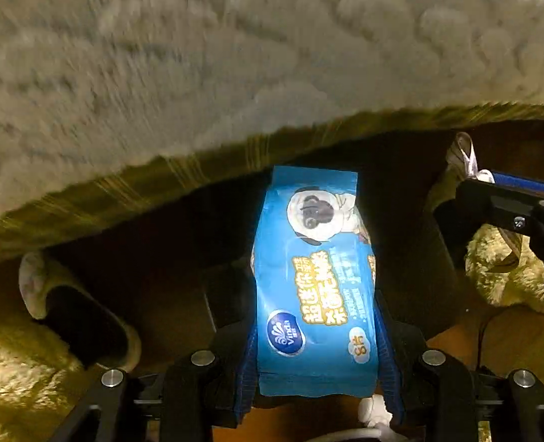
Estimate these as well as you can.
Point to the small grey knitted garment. This photo doesn't show any small grey knitted garment.
How far back from the lens is the grey blanket located at <269, 24>? Answer in a sentence. Seen from the camera, the grey blanket located at <269, 24> lies at a depth of 7.4 cm.
depth of point <116, 316>
Answer in a sentence. The distance from the camera to point <116, 316> comes out to 38.4 cm.
Tell me how far into the scene the blue wipes pack sits, measured from the camera. Answer in a sentence. The blue wipes pack lies at roughly 10.4 cm from the camera.
